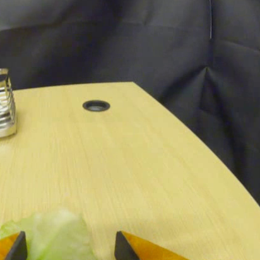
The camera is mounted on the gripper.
### Less than 0.19 metres between the lens and the wooden table seen at (110, 168)?
(1) No
(2) Yes
(1) No

### Less than 0.4 metres between the lens and the point at (225, 204)?
(1) No
(2) Yes
(2) Yes

### Less than 0.3 metres between the lens and the point at (38, 166)?
(1) Yes
(2) No
(1) Yes

### Less than 0.1 metres between the lens and the point at (117, 230)?
(1) Yes
(2) No
(2) No

### Less than 0.5 metres between the lens and the point at (68, 127)?
(1) Yes
(2) No
(1) Yes

### Less than 0.6 metres between the lens and the point at (160, 164)?
(1) No
(2) Yes
(2) Yes

### Determine the distance from the wooden table seen at (110, 168) to the point at (38, 166).
(1) 0.097 metres
(2) 0.158 metres
(1) 0.097 metres

### the depth at the point at (232, 125)?
(1) 2.476 metres
(2) 0.663 metres
(3) 1.281 metres
(2) 0.663 metres

